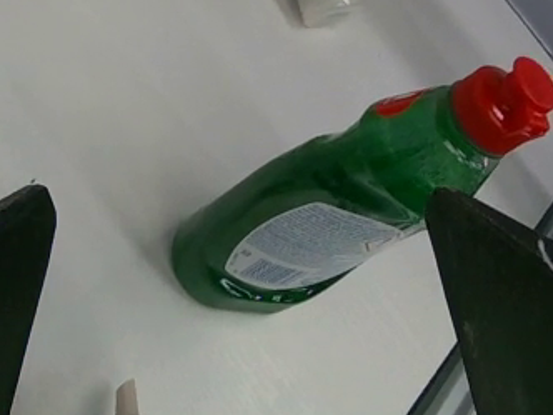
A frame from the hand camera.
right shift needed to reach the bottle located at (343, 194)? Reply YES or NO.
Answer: YES
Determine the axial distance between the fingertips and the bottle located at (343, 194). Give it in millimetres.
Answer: It's 58 millimetres.
